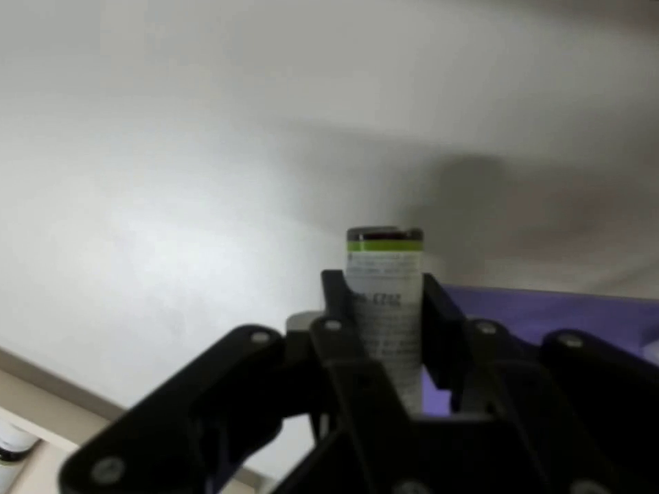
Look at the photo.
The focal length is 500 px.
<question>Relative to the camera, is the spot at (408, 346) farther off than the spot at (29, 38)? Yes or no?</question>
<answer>no</answer>
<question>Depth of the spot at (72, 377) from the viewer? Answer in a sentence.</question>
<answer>From where the picture was taken, the spot at (72, 377) is about 9.5 inches away.</answer>
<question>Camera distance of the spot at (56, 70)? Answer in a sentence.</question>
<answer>Along the camera's viewing axis, the spot at (56, 70) is 8.4 inches out.</answer>
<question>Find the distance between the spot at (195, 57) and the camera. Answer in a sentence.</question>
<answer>The spot at (195, 57) is at a depth of 8.3 inches.</answer>
